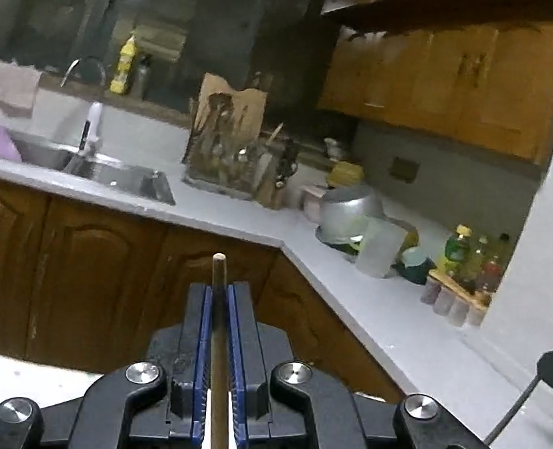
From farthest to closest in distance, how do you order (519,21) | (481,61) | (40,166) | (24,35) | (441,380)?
(24,35) > (40,166) > (481,61) > (519,21) > (441,380)

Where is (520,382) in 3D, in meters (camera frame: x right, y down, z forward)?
(0.558, 0.359, 0.763)

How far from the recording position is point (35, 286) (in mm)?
1084

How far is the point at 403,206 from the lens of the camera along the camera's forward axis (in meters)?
1.622

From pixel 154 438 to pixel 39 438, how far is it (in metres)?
0.021

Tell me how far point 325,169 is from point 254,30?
2.358 feet

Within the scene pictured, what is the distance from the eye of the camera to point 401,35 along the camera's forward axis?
136.3cm

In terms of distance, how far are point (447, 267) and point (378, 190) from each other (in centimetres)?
63.9

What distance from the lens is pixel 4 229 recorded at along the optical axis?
0.997m

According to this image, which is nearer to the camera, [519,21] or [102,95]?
[519,21]

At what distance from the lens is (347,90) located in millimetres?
1640

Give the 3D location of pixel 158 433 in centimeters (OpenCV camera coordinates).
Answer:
(-2.0, 3.8, 6.6)

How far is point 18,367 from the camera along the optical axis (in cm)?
41.5

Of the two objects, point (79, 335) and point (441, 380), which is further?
point (79, 335)

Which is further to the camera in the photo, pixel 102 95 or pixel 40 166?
pixel 102 95

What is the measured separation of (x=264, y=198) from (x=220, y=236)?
46.7 cm

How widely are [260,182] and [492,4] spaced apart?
1.084 m

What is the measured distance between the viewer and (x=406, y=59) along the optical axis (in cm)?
131.8

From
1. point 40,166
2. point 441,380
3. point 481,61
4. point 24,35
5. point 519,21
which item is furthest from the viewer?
point 24,35

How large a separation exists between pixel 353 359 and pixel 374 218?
542 millimetres

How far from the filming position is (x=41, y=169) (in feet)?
3.506

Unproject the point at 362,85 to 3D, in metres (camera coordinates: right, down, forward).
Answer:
(0.352, -0.541, 1.560)

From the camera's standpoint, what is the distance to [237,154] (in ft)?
5.070
